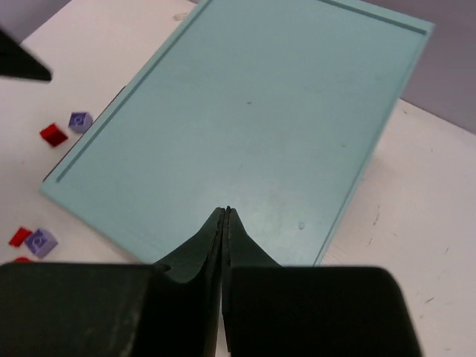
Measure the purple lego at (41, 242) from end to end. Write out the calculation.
Physical size ≈ 3.9 cm
Opposite edges: (31, 233), (49, 250)
Size in pixels = √((49 - 31)² + (250 - 233)²) = 25 px
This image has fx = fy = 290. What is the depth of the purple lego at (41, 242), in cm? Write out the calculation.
Depth = focal length × physical size / size in pixels = 290 × 3.9 / 25 = 45.2 cm
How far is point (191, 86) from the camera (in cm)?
27.7
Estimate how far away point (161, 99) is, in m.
0.274
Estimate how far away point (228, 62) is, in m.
0.284
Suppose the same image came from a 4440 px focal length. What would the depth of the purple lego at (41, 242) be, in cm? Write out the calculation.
Depth = focal length × physical size / size in pixels = 4440 × 3.9 / 25 = 692.6 cm
